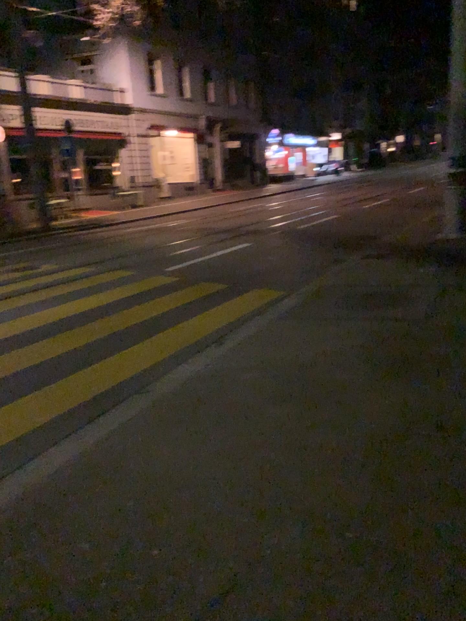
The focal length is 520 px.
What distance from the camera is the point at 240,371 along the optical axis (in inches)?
178

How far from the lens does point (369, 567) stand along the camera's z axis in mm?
2096

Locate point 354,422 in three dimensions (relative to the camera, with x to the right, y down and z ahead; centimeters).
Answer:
(79, 77, 335)

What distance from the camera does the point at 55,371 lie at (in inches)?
189

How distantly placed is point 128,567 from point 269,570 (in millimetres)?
611

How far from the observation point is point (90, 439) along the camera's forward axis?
355 cm

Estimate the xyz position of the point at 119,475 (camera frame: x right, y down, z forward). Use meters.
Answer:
(-0.66, 1.00, 3.02)

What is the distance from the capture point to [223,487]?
2.78m

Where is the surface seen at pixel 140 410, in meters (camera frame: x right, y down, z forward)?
(-0.70, 0.81, 3.94)

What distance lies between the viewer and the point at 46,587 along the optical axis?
7.02 ft

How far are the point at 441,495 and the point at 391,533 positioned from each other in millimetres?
412

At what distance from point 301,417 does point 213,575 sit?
5.00 ft

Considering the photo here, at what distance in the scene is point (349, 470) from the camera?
2809mm

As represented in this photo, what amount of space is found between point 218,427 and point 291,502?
1018 millimetres

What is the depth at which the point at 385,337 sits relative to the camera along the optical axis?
16.1 ft

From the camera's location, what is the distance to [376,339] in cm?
488

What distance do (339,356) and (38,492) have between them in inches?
106
